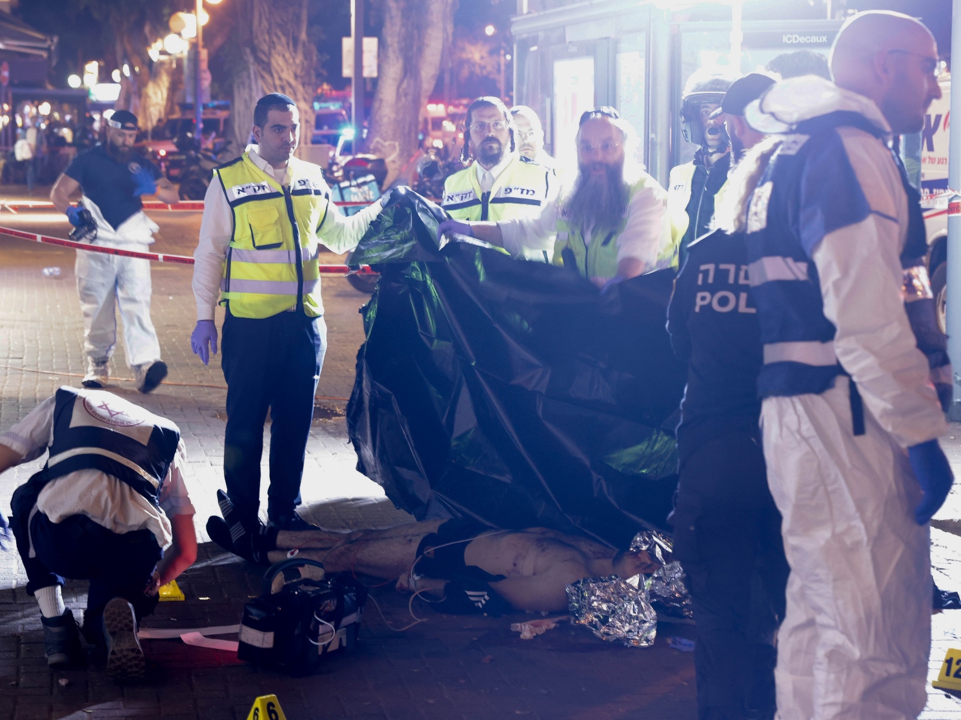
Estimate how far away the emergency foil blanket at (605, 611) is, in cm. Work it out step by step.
Edges: (566, 585), (655, 634)
Real size ~ 39.5 cm
Size in pixels = sqrt((655 - 566)**2 + (634 - 585)**2) = 102 px
Focal length ~ 1330 px
Depth = focal length * real size / size in pixels = 1330 * 39.5 / 102 = 515.0 cm
